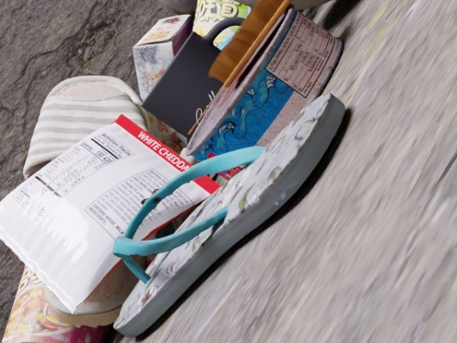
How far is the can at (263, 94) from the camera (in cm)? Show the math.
Opposite edges: (315, 23), (197, 161)
Actual size across the view ≈ 12.8 cm
Apparent size = √((315 − 197)² + (161 − 23)²) = 182 px
Focal length ≈ 850 px
Depth = focal length × actual size / apparent size = 850 × 12.8 / 182 = 59.8 cm
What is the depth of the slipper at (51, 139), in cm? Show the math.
Opposite edges: (92, 75), (72, 325)
Actual size across the view ≈ 21.5 cm
Apparent size = √((92 − 72)² + (325 − 75)²) = 251 px
Depth = focal length × actual size / apparent size = 850 × 21.5 / 251 = 72.8 cm
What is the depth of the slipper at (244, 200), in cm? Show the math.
Opposite edges: (113, 325), (346, 112)
Actual size across the view ≈ 19.4 cm
Apparent size = √((346 − 113)² + (325 − 112)²) = 316 px
Depth = focal length × actual size / apparent size = 850 × 19.4 / 316 = 52.2 cm
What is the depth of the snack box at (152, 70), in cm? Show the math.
Opposite edges: (183, 14), (176, 151)
Actual size across the view ≈ 14.2 cm
Apparent size = √((183 − 176)² + (151 − 14)²) = 137 px
Depth = focal length × actual size / apparent size = 850 × 14.2 / 137 = 88.1 cm
